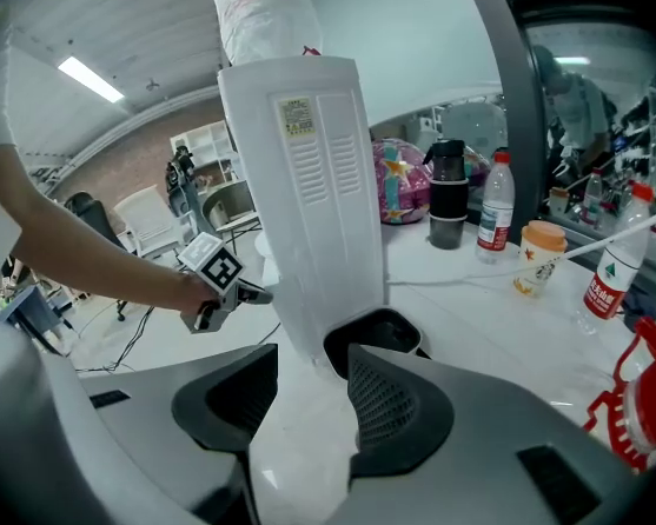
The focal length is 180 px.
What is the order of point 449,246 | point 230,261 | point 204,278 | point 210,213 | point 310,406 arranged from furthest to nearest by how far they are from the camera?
1. point 210,213
2. point 310,406
3. point 449,246
4. point 230,261
5. point 204,278

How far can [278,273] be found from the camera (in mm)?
399

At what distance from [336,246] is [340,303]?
0.17m

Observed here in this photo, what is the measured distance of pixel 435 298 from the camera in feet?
1.31

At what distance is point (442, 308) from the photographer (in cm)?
38.4

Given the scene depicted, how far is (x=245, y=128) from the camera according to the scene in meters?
0.26

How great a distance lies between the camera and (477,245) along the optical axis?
353mm

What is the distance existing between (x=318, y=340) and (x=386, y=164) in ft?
1.87

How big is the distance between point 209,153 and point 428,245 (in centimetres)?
360.7

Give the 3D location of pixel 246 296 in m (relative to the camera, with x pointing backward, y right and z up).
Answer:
(-0.319, -0.155, -0.065)

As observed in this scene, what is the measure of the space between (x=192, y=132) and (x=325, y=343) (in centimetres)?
376.3

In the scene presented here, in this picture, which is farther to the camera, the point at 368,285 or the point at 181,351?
the point at 181,351

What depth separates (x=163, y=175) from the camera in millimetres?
2343

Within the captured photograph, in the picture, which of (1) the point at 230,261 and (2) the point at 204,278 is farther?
(1) the point at 230,261

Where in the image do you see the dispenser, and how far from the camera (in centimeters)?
(309, 188), 34.6 centimeters

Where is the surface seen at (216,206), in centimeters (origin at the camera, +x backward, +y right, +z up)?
(-128.7, -93.3, 46.5)

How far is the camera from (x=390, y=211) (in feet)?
1.72

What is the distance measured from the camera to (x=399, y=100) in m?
0.56
